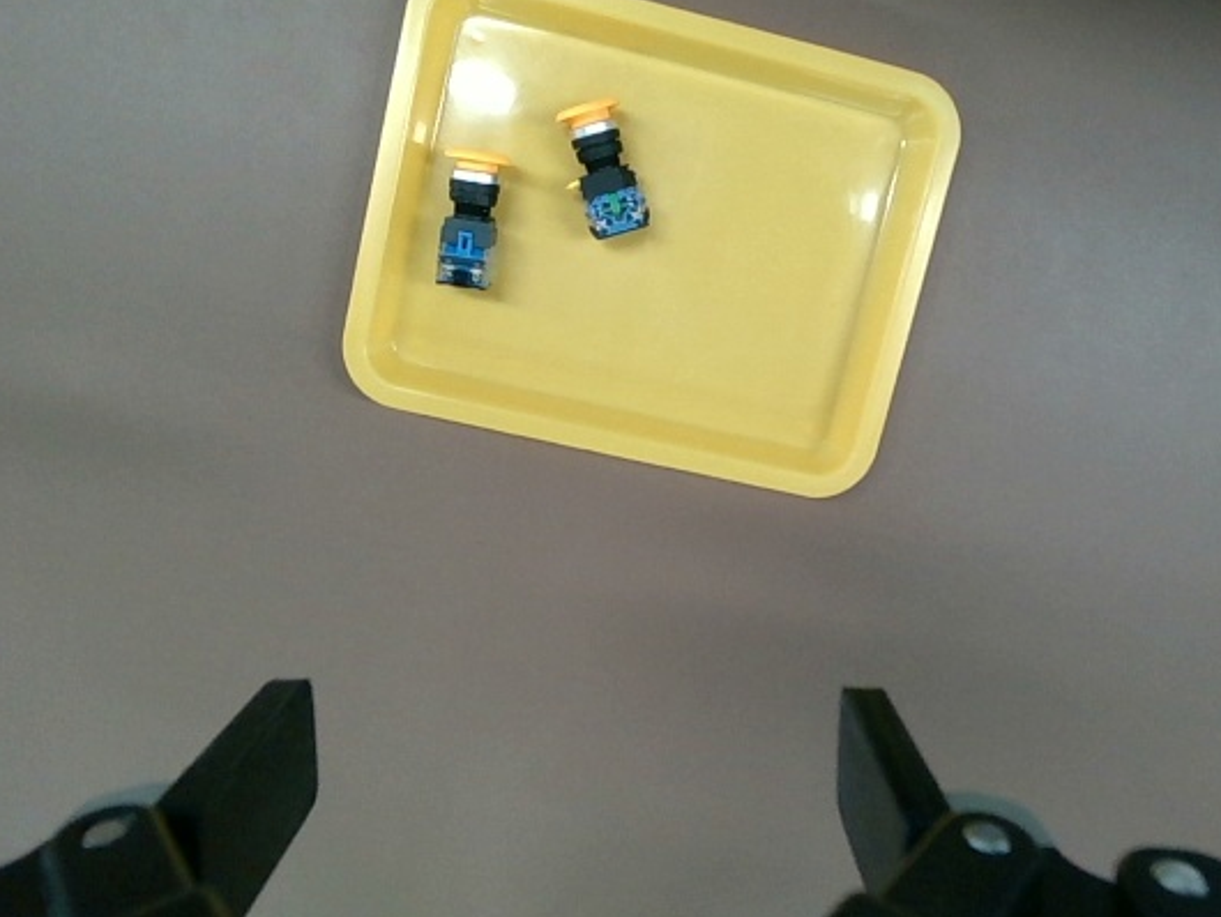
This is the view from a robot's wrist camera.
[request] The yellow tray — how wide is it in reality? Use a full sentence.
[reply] The yellow tray has a width of 332 mm.
